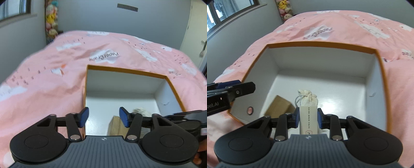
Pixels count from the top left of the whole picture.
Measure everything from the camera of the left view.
The estimated distance from the pink quilt located at (x=44, y=84) to the orange-rimmed white box located at (x=124, y=70) is 10.1 in.
The Euclidean distance from the point at (x=179, y=86) to the point at (x=31, y=35) measures 74.7 in.
From the lens, the pink quilt located at (x=44, y=84) is about 10.8 in away.
Between the point at (x=31, y=35) and the point at (x=179, y=86), the one that lies farther from the camera is the point at (x=31, y=35).
From the lens, the orange-rimmed white box located at (x=124, y=70) is about 11.1 in away.
Of the point at (x=129, y=92) and the point at (x=33, y=27), the camera is closer to the point at (x=129, y=92).
